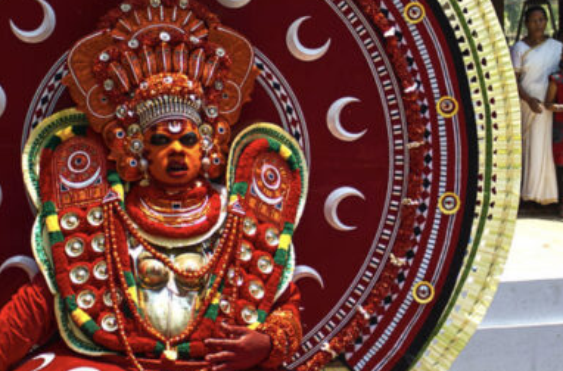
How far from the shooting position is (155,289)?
308 cm

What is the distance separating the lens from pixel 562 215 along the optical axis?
325 inches

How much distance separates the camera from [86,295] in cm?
303

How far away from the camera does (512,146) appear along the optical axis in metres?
3.28

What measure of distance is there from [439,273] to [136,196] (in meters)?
0.91

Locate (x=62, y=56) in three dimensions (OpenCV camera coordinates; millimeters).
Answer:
(-624, -369, 3257)

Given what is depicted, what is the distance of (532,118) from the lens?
26.8 ft

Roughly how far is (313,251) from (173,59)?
736 millimetres

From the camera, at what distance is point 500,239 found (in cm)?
329

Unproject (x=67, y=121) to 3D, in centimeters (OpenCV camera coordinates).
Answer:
(-59, -18, 317)

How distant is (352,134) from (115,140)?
71 cm

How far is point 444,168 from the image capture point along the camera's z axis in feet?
10.9

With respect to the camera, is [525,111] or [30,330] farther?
[525,111]

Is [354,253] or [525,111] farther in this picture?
[525,111]

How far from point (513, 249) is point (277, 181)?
13.8 ft

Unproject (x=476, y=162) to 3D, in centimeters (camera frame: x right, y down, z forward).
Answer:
(57, -7, 329)

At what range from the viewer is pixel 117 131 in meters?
3.09

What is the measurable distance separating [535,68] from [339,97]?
203 inches

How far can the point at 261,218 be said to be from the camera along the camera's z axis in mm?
3170

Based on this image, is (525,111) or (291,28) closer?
(291,28)

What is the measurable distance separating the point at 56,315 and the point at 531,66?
5840 millimetres
